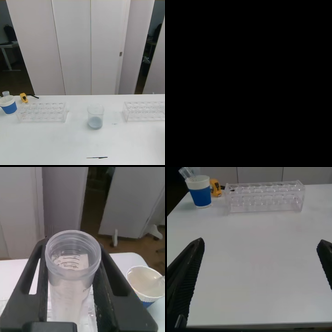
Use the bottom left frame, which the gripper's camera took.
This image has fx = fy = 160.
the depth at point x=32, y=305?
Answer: 7.1 cm.
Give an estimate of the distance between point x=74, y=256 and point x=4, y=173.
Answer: 89.8 cm.
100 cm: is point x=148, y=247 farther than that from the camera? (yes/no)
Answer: Yes.
